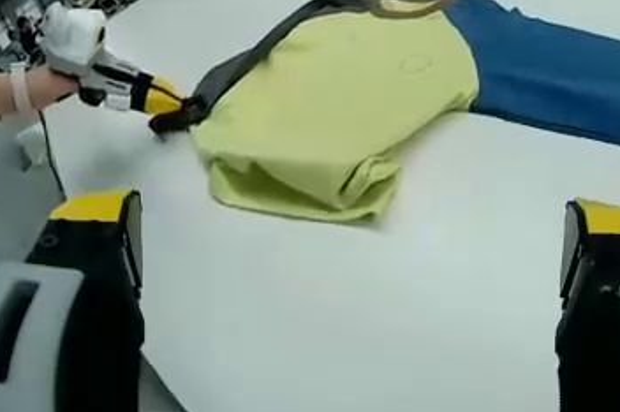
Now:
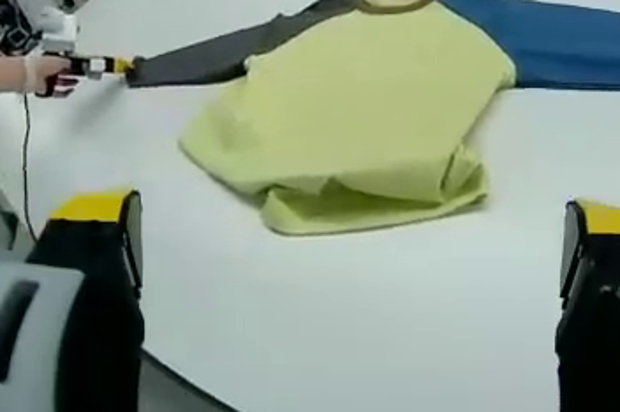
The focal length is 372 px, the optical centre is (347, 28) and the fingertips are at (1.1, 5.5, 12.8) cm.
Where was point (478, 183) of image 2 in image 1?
[372, 201]
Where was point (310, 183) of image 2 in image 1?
[241, 162]
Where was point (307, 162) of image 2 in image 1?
[249, 144]
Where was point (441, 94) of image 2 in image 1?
[392, 104]
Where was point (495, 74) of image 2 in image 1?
[451, 93]
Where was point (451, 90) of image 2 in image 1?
[404, 102]
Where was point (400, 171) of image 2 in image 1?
[309, 168]
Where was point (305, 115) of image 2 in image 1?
[277, 104]
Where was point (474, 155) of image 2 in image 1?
[383, 172]
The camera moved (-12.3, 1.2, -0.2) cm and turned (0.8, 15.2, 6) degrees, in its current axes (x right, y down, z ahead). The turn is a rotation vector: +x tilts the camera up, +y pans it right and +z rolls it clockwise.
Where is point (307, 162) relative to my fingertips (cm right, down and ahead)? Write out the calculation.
Match in image 1: (249, 144)
Lens distortion: small
Corrected for the turn = (249, 144) rotated by (-0.8, -15.2, -6) degrees = (147, 179)
Shift in x = 147 − 307 = -160 px
Pixels from centre = 147 − 347 = -200 px
Depth = (focal length × move right − pixels from centre × move ahead) ÷ shift = (372 × (-12.3) − (-200) × (-0.2)) ÷ (-160) = (-4575.6 − 40) ÷ (-160) = -4615.6 ÷ (-160) = 28.8 cm
Right of the camera ≈ -3.2 cm
Down from the camera ≈ 11.0 cm
Offset = (right, down, depth) − fingertips = (-3.2, 11.0, 28.8) − (1.1, 5.5, 12.8) = (-4.3, 5.5, 16.0) cm
Between the fingers? no
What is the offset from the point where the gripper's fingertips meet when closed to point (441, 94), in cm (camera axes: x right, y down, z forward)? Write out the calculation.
Match in image 1: (392, 104)
Lens distortion: small
Corrected for the turn = (392, 104) rotated by (-0.8, -15.2, -6) degrees = (301, 110)
Shift in x = 301 − 441 = -140 px
Pixels from centre = 301 − 347 = -46 px
Depth = (focal length × move right − pixels from centre × move ahead) ÷ shift = (372 × (-12.3) − (-46) × (-0.2)) ÷ (-140) = (-4575.6 − 9.2) ÷ (-140) = -4584.8 ÷ (-140) = 32.7 cm
Right of the camera ≈ 8.6 cm
Down from the camera ≈ 6.0 cm
Offset = (right, down, depth) − fingertips = (8.6, 6.0, 32.7) − (1.1, 5.5, 12.8) = (7.5, 0.5, 19.9) cm
Between the fingers? no
